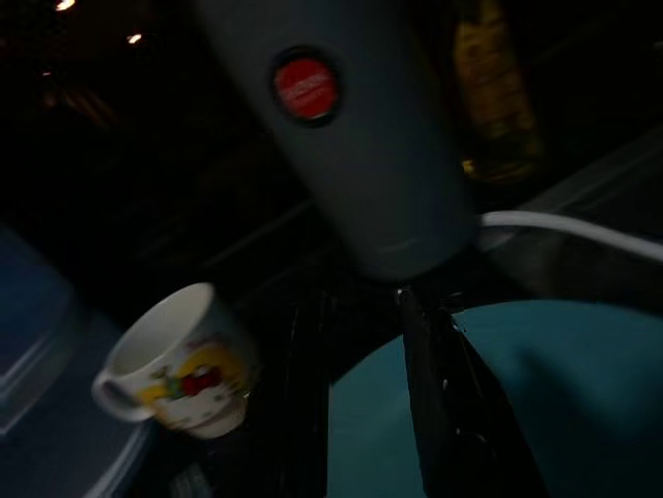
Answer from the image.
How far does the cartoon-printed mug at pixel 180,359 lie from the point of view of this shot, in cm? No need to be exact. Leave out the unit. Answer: 26
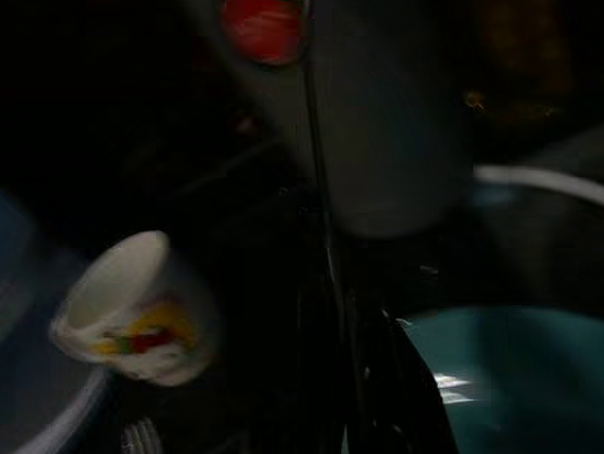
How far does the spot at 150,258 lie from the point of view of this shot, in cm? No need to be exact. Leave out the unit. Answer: 30
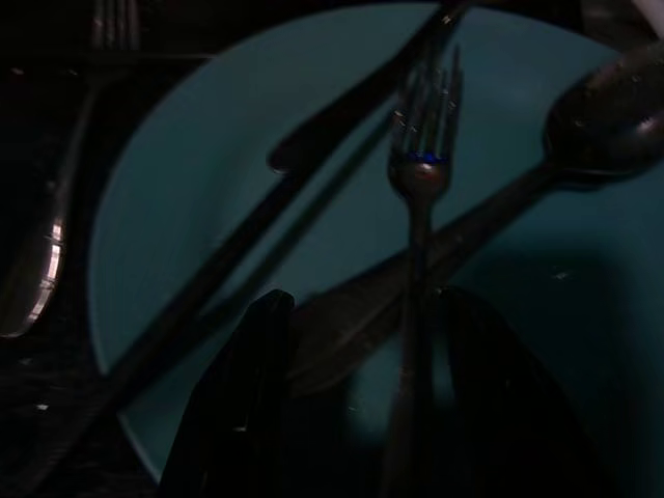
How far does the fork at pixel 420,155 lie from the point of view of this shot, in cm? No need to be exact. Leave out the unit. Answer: 15
